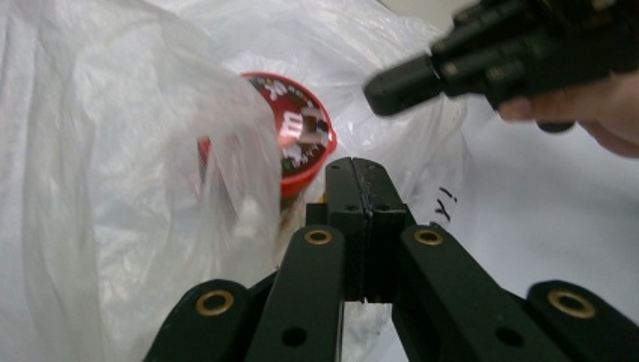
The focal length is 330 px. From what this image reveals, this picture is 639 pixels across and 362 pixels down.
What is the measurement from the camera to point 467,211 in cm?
26.6

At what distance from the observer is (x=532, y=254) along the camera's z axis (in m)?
0.265

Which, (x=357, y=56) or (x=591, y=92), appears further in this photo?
(x=357, y=56)

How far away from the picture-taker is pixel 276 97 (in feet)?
0.529

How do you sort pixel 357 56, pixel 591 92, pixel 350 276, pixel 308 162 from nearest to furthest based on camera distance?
pixel 350 276
pixel 308 162
pixel 591 92
pixel 357 56

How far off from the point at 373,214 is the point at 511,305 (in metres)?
0.036

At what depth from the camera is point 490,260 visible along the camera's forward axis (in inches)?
9.89

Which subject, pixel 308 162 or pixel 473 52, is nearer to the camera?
pixel 308 162

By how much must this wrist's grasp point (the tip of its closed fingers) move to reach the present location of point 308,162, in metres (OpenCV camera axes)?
(-0.015, -0.011, 0.040)

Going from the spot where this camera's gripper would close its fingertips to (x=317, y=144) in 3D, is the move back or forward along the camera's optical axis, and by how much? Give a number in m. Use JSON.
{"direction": "forward", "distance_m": 0.046}

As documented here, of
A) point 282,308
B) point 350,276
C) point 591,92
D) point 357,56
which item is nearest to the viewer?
point 282,308

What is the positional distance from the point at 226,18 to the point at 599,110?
0.928ft

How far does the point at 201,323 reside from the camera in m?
0.053

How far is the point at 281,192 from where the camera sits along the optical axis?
0.148 m

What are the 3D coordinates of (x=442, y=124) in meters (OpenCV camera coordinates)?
(0.099, -0.046, 0.265)

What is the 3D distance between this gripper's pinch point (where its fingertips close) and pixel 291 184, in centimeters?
3.9

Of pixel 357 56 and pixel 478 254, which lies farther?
pixel 357 56

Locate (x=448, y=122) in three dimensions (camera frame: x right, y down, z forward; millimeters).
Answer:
(106, -48, 268)

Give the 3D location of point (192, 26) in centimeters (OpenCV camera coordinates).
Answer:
(-10.6, -12.9, 27.0)

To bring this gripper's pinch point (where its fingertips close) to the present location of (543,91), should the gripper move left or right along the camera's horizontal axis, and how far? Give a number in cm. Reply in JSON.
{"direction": "right", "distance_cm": 10.0}

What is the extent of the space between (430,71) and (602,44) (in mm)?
73

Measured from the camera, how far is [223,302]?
6.1 centimetres

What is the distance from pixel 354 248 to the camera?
0.273 feet

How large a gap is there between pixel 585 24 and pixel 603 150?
0.930 feet

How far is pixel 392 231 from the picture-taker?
83 millimetres

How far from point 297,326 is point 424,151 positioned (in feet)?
0.749

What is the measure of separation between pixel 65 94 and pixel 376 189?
215mm
